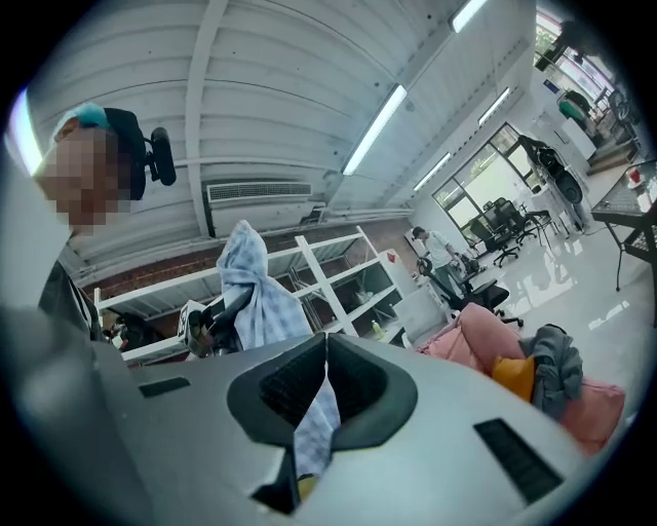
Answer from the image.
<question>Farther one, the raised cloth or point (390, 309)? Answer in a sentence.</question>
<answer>Comparing the raised cloth with point (390, 309), the object at greater depth is point (390, 309).</answer>
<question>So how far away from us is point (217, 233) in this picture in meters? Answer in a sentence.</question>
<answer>Point (217, 233) lies at roughly 1.75 m from the camera.</answer>
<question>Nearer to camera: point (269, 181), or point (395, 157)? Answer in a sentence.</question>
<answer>Between point (395, 157) and point (269, 181), the nearer to the camera turns out to be point (269, 181).</answer>
